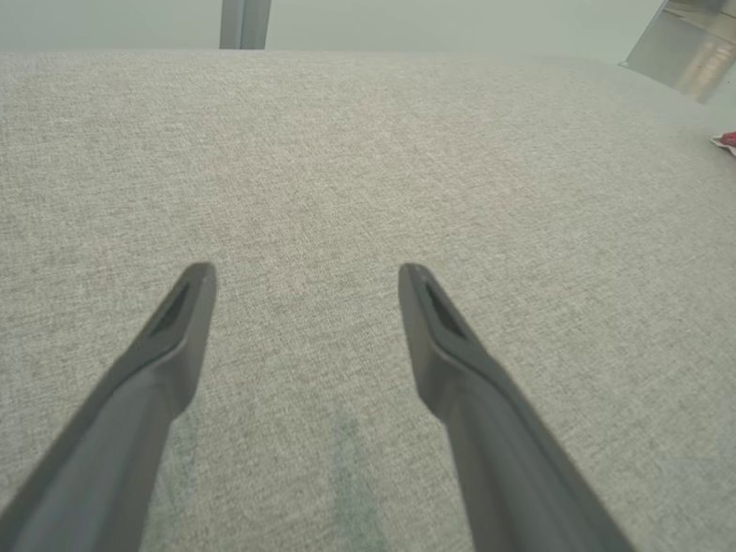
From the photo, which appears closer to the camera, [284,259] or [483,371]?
[483,371]

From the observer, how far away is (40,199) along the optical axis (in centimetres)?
15.7

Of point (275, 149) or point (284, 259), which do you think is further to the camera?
point (275, 149)

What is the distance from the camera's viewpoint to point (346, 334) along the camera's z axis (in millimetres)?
160

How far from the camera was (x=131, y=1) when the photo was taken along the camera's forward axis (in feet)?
1.59

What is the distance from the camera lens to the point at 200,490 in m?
0.11

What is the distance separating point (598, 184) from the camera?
295 mm

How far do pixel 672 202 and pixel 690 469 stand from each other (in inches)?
7.57

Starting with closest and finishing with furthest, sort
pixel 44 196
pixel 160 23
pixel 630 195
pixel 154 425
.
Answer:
pixel 154 425 < pixel 44 196 < pixel 630 195 < pixel 160 23

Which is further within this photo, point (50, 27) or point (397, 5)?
point (397, 5)

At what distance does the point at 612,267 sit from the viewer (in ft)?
0.78

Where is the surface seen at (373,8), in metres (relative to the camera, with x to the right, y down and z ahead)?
(0.010, -0.413, 0.691)

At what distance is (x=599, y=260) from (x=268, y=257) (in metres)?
0.16

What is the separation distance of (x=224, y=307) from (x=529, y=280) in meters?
0.13

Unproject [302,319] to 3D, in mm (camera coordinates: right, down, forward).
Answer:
(-23, 15, 158)

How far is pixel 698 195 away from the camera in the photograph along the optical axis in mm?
333

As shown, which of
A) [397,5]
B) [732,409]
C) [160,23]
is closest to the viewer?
[732,409]

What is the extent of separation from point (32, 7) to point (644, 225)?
1.980 ft

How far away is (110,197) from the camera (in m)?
0.17

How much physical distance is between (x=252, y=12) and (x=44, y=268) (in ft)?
1.91

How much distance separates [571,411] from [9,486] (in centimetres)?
17.2

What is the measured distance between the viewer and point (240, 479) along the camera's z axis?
0.12 metres

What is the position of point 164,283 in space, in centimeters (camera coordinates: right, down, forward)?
(-7.0, 0.3, 15.0)
